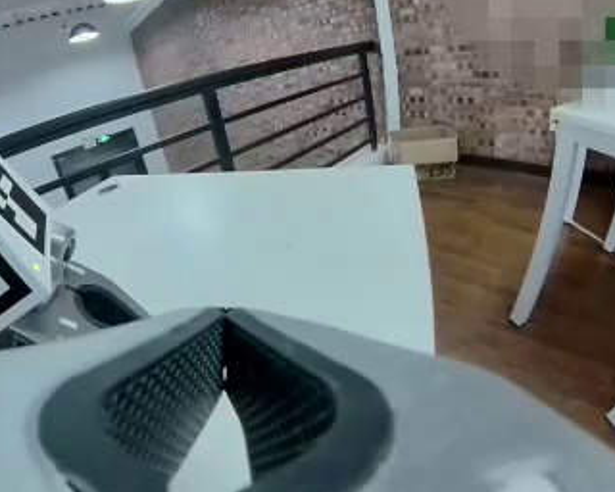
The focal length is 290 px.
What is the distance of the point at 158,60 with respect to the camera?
168.91 inches

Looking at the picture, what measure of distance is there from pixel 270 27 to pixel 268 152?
1.60 meters

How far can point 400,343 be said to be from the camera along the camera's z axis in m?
0.24

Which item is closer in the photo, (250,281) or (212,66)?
(250,281)

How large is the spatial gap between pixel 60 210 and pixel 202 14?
3847 millimetres

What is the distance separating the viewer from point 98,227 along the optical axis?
44.1 cm

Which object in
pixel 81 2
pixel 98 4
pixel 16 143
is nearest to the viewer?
pixel 16 143

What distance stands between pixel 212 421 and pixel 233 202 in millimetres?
341

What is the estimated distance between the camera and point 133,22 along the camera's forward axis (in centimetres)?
387.6

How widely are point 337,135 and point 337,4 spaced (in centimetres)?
115.9

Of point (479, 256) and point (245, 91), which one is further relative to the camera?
point (245, 91)

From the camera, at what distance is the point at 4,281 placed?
9.1 cm

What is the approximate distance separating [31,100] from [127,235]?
6043mm

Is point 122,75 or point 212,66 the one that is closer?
point 212,66

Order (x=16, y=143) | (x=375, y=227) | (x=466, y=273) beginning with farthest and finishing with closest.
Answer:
(x=466, y=273), (x=16, y=143), (x=375, y=227)

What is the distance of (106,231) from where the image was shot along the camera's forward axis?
427 millimetres

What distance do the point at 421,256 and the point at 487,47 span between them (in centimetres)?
198.4

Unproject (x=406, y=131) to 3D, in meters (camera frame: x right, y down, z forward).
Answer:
(0.779, -0.819, 2.126)

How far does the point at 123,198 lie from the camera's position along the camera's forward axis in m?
0.54

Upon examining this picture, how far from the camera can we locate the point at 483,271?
132.4 cm

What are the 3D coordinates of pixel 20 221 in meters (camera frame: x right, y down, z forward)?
(-0.147, -0.003, 0.107)

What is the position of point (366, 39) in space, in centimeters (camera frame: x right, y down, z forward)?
(55.0, -156.1, 196.6)

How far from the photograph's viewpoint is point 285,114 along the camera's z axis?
3.09 m
